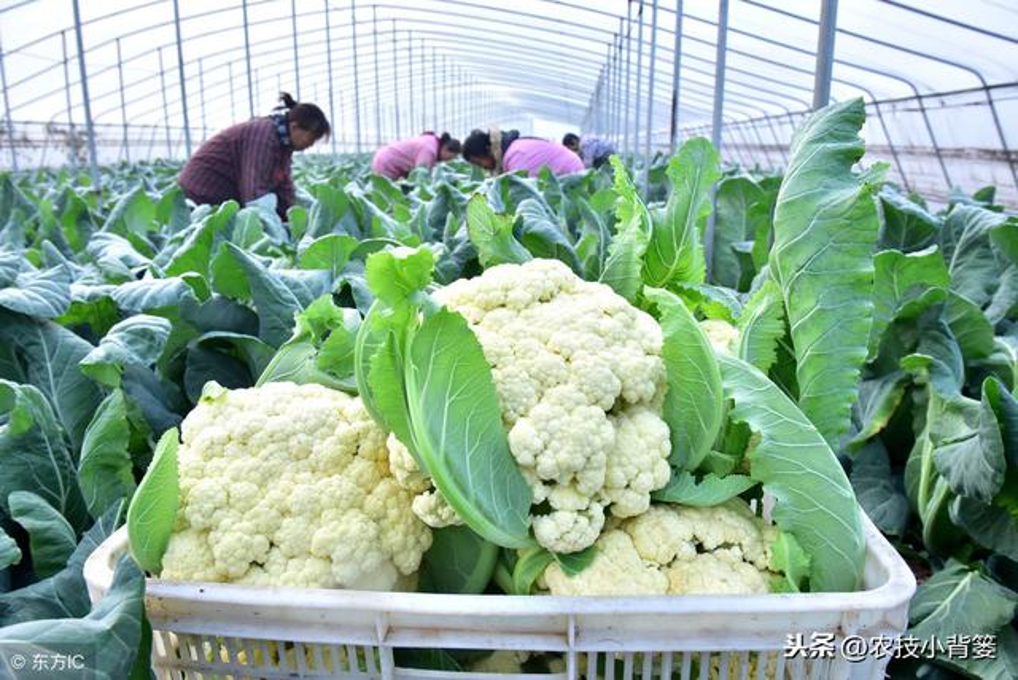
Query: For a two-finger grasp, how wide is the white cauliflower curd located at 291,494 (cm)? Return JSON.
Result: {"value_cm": 19.1}
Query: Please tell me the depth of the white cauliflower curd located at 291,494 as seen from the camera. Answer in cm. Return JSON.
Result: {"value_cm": 82.4}
